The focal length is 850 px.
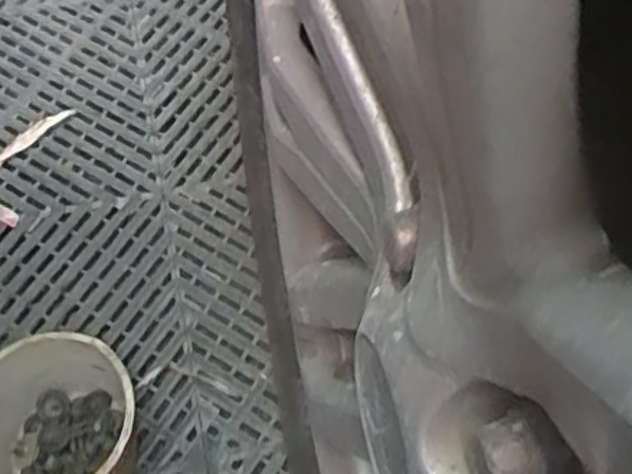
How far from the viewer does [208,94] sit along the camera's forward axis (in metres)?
0.65

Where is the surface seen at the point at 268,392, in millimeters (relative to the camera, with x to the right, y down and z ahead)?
(-31, 101, 551)

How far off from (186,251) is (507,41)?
0.48 metres

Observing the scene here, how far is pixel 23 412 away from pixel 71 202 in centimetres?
16.7

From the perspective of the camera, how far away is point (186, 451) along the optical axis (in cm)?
53.3

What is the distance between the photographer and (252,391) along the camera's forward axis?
0.55 meters

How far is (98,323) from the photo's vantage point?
1.839ft

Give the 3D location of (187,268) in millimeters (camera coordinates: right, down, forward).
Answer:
(-89, 22, 584)

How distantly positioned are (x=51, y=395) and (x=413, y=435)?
14.13 inches

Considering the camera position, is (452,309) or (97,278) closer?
(452,309)

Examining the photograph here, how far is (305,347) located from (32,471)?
20.5cm

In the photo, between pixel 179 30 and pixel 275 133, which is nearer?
pixel 275 133

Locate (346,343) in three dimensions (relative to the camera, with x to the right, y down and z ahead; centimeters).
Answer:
(1.5, 5.2, 41.5)

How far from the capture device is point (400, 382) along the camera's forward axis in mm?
217

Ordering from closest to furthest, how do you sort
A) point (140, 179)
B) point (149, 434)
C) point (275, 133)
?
point (275, 133) < point (149, 434) < point (140, 179)

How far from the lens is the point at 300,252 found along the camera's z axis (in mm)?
424

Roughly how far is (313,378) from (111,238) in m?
0.24

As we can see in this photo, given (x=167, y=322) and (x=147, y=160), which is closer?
(x=167, y=322)

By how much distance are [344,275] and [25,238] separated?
32.1 centimetres

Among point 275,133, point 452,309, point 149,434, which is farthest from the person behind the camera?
point 149,434

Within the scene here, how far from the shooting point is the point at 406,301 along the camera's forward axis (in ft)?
0.71

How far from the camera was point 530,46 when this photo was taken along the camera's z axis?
0.13 metres

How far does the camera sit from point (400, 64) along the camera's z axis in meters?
0.20
